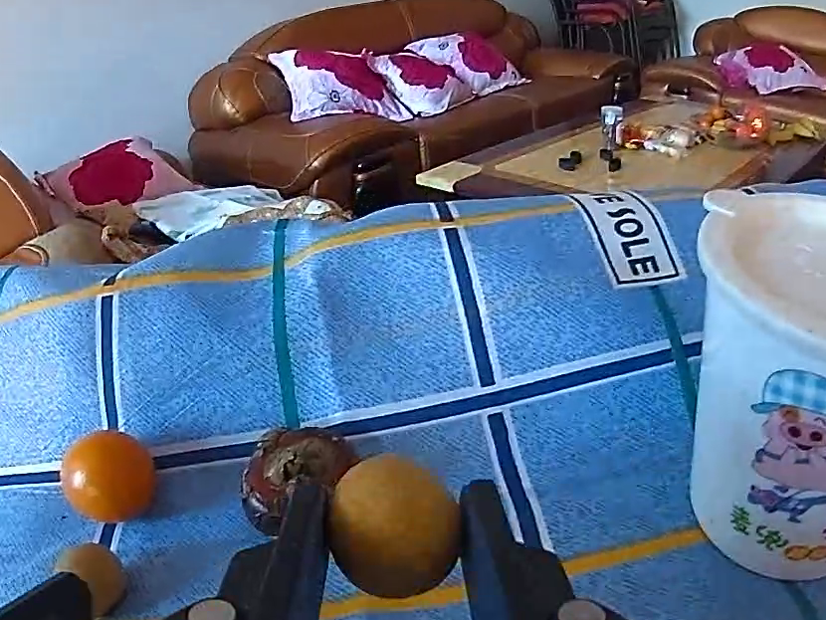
(1) Looking at the brown fruit at pixel 390,519 and the orange at pixel 108,471, which would be longer if you measured them in real life?
Solution: The orange.
(2) Looking at the orange at pixel 108,471, would the brown fruit at pixel 390,519 have to come closer to the camera or go farther from it to end up there?
Solution: Farther.
(3) To end up at the orange at pixel 108,471, should the brown fruit at pixel 390,519 be nudged left or right?
Solution: Left.
